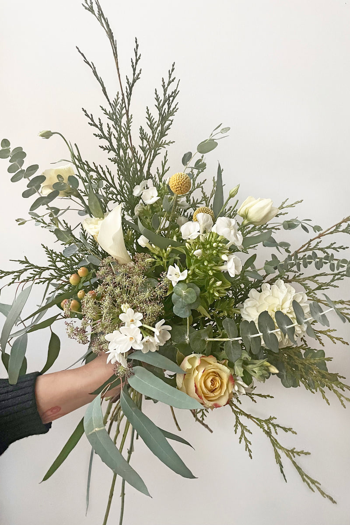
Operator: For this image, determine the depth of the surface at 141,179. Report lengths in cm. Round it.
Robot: 72 cm or so.
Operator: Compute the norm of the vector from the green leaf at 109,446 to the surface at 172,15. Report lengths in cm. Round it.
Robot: Approximately 66 cm.
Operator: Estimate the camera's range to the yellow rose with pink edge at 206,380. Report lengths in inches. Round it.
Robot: 25 in or so.
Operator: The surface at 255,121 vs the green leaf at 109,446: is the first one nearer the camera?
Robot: no
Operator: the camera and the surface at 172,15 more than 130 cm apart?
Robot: no
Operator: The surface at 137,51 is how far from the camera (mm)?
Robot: Somewhere near 865 mm.
